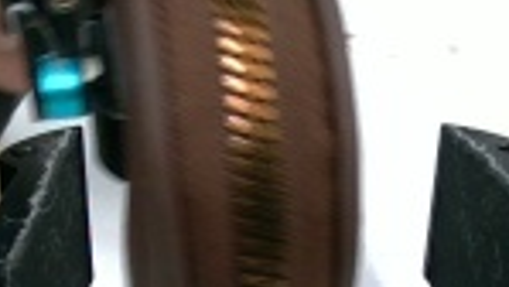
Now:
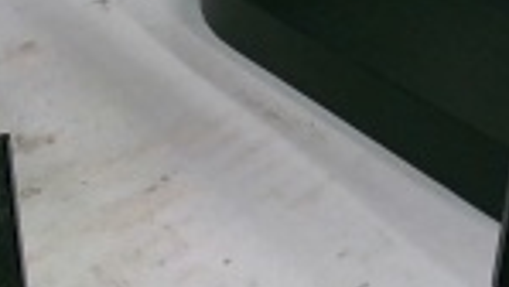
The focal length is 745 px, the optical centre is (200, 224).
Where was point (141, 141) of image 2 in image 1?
out of view
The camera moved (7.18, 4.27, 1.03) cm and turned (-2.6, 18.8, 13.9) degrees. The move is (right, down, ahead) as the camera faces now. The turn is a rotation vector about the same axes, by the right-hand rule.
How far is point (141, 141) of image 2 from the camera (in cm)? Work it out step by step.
Same point in image 1: out of view, so can't triangulate
Estimated depth: about 29.4 cm
